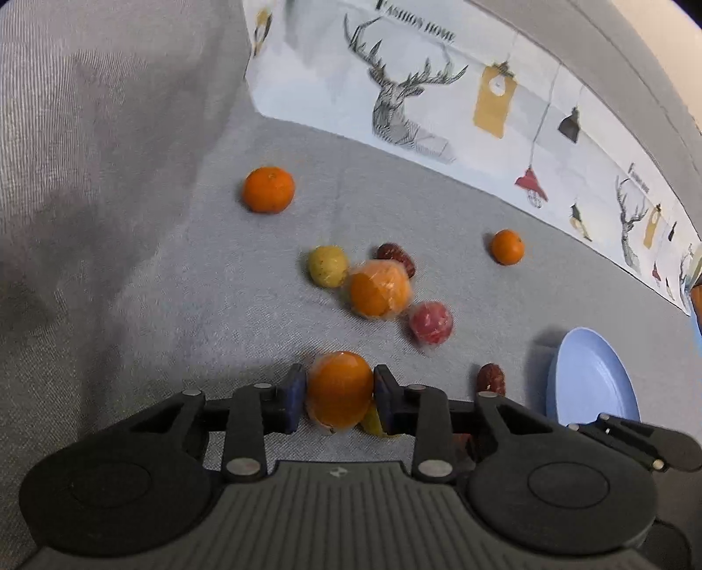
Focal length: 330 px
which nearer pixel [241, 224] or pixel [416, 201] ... Pixel [241, 224]
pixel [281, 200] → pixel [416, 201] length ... 6.0 inches
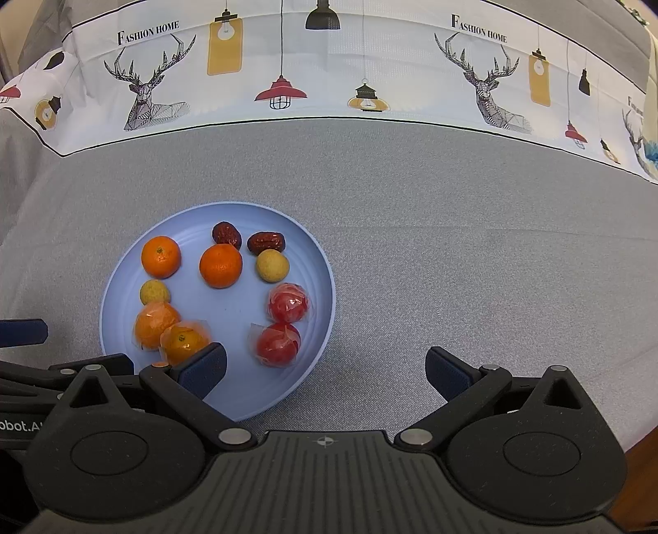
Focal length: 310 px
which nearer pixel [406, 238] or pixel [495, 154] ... Pixel [406, 238]
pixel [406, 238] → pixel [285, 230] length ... 4.6 inches
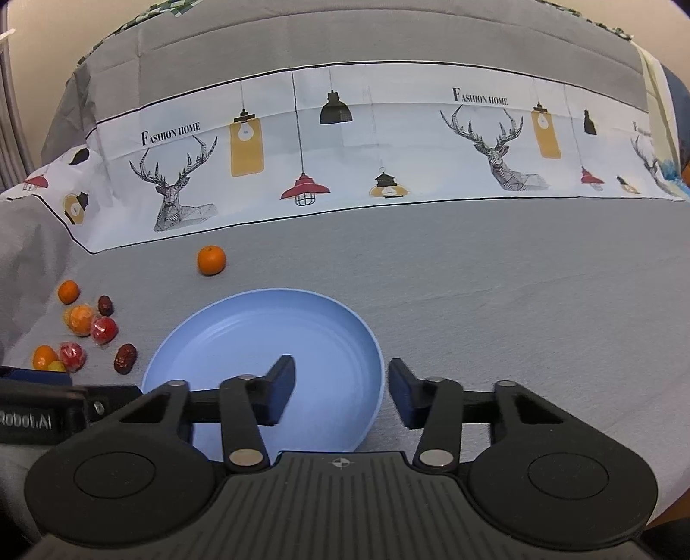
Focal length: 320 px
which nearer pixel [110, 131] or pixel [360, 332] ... Pixel [360, 332]
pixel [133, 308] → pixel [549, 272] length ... 20.3 inches
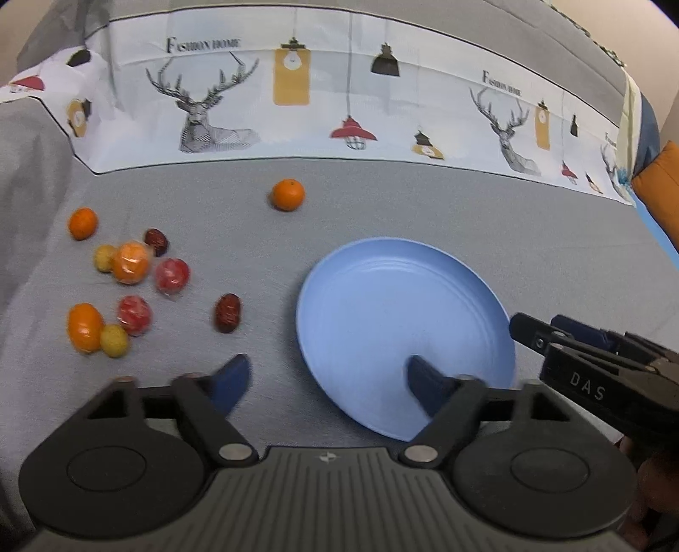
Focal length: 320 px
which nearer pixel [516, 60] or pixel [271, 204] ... Pixel [271, 204]
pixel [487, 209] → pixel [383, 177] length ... 6.7 inches
